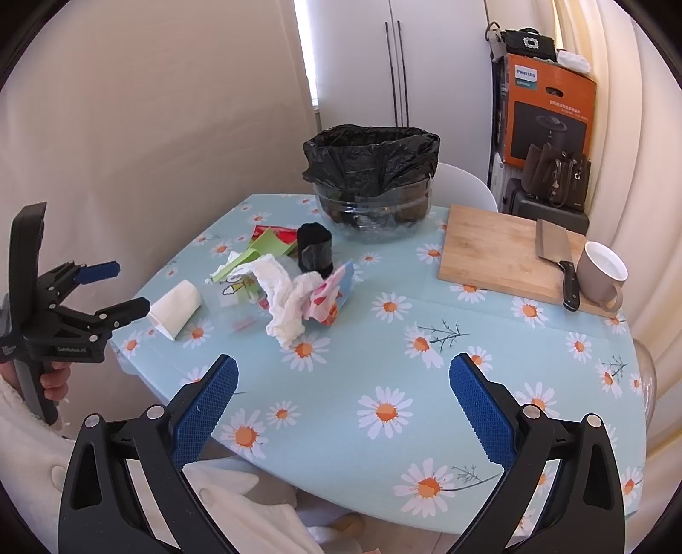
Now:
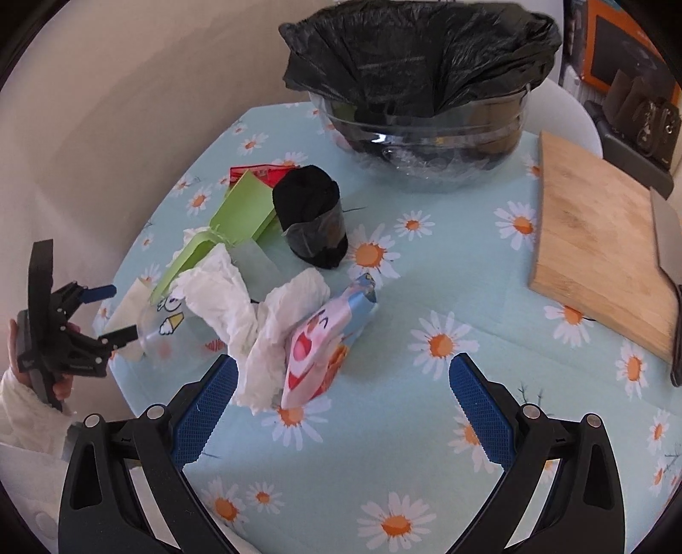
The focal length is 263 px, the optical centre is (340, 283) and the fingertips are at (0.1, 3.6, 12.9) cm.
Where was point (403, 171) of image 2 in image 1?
[363, 229]
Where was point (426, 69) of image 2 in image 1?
[375, 174]
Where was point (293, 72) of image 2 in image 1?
[311, 171]
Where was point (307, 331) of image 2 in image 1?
[319, 292]
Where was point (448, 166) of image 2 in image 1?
[386, 223]
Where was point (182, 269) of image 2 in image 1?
[242, 263]
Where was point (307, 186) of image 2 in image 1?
[315, 228]
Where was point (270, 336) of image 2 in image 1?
[299, 292]
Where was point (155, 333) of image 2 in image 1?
[219, 293]
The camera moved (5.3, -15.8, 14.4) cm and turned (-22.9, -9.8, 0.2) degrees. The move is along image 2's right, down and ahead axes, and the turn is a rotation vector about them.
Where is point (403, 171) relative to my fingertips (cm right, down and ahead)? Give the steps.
In image 1: (363, 229)
Lens distortion: too large to triangulate
Depth by eye ≈ 23.0 cm
Right of the camera ≈ 6.1 cm
Down from the camera ≈ -10.7 cm
From the fingertips = (right, down, depth) - fingertips = (6.1, -10.7, 23.0) - (0.1, 3.6, 12.9) = (6.0, -14.3, 10.1) cm
Would the fingertips close on that exact spot? no
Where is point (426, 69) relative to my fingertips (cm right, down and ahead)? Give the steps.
In image 1: (375, 174)
Lens distortion: too large to triangulate
Depth by eye ≈ 11.7 cm
Right of the camera ≈ 5.4 cm
Down from the camera ≈ -13.4 cm
From the fingertips = (right, down, depth) - fingertips = (5.4, -13.4, 11.7) - (0.1, 3.6, 12.9) = (5.3, -17.0, -1.2) cm
Would the fingertips close on that exact spot? no
